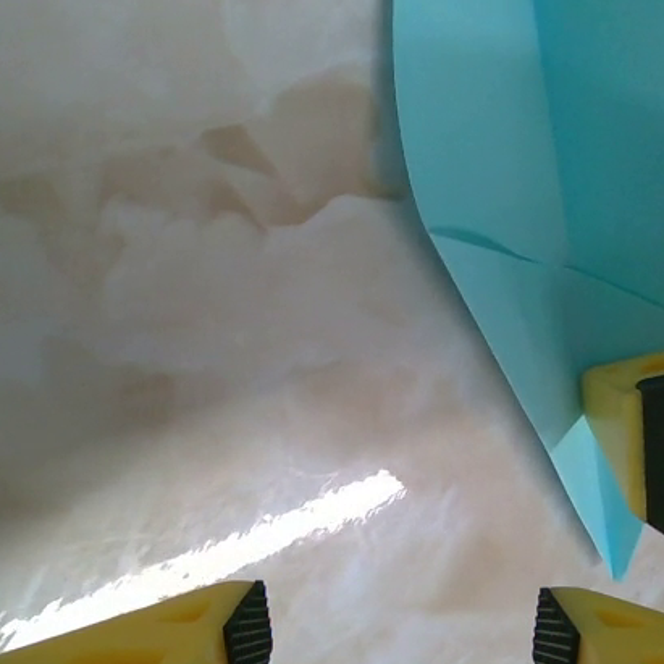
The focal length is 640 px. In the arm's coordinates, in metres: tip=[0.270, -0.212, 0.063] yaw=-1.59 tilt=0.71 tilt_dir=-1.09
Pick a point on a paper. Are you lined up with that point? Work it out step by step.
Paper: at (596, 136)
Spot straight below the gripper: (258, 519)
Offset right in the image: about 0.087 m
Offset up in the image: about 0.087 m
Image right, in the arm's axes = (cos(yaw), sin(yaw)) = (cos(-1.59), sin(-1.59)) = (-0.019, -1.000)
Image up, in the arm's axes = (-sin(yaw), cos(yaw)) = (1.000, -0.019)
Move = offset right * image right + offset up * image up = 0.087 * (-0.019, -1.000) + 0.087 * (1.000, -0.019) = (0.085, -0.089) m
New position = tip + move = (0.270, -0.212) + (0.085, -0.089) = (0.355, -0.301) m
Distance to move = sqrt(0.085^2 + (-0.089)^2) = 0.123 m
Lined up (within 0.02 m)? 0.123 >= 0.02, so no
